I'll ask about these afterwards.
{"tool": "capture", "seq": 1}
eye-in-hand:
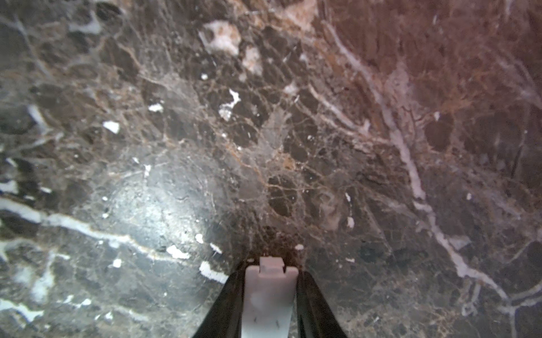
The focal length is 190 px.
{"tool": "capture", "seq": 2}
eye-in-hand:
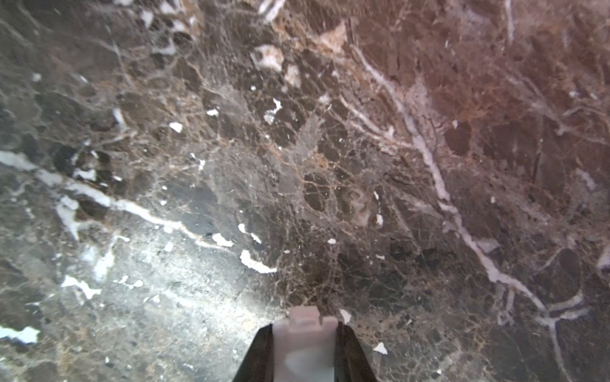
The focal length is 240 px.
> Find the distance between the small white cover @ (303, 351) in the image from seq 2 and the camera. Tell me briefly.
Estimated at 8.5 centimetres.
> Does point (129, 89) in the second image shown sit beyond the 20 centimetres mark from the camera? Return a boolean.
false
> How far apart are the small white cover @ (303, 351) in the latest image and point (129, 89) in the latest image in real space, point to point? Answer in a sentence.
My estimate is 14.3 centimetres.
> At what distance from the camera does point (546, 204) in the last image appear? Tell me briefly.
Depth: 14.0 centimetres.
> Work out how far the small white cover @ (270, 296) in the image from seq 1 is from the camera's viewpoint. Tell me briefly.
9.0 centimetres, roughly.
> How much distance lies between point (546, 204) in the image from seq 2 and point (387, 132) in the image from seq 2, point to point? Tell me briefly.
10.3 centimetres or so.
